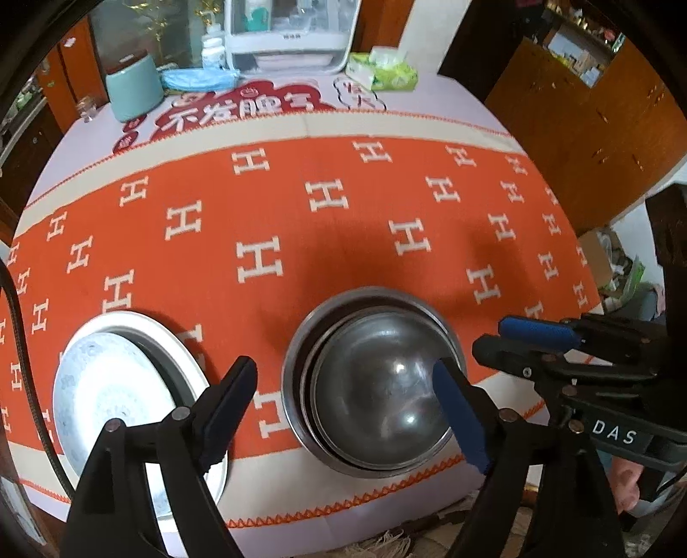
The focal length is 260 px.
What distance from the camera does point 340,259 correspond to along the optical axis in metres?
0.28

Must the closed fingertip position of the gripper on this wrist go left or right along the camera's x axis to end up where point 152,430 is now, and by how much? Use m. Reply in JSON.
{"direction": "left", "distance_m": 0.063}

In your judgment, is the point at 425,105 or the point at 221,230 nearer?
the point at 221,230

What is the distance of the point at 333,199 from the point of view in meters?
0.30

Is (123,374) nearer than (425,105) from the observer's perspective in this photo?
Yes

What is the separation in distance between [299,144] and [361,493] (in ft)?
1.40

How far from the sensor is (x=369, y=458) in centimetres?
15.5

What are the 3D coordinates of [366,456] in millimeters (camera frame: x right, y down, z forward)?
(17, 114, 155)

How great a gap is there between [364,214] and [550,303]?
1.037 ft

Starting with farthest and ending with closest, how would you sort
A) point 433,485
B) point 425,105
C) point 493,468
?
1. point 425,105
2. point 433,485
3. point 493,468

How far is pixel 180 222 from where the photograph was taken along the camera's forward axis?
0.845 feet

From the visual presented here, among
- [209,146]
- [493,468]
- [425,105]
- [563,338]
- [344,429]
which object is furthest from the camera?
[425,105]

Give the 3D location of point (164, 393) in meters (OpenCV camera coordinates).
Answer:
(-0.141, 0.081, 0.163)

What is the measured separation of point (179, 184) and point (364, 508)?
426mm

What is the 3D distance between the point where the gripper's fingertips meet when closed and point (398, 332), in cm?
6.7

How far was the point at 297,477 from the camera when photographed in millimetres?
193

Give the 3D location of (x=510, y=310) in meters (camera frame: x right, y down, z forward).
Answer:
(0.220, 0.026, 0.294)

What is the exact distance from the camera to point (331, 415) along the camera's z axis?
16.2cm

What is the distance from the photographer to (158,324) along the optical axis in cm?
19.9

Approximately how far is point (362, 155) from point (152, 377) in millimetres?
365

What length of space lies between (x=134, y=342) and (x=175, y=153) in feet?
0.91

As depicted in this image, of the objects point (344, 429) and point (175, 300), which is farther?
point (175, 300)

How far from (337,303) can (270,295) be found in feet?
0.26

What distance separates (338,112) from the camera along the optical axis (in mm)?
377

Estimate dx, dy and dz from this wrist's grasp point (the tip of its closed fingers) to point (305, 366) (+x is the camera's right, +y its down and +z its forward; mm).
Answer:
(-24, 17, 44)

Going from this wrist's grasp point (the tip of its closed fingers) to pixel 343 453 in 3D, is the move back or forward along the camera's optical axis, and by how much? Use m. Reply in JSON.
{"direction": "forward", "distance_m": 0.021}

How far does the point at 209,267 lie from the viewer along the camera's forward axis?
9.72 inches
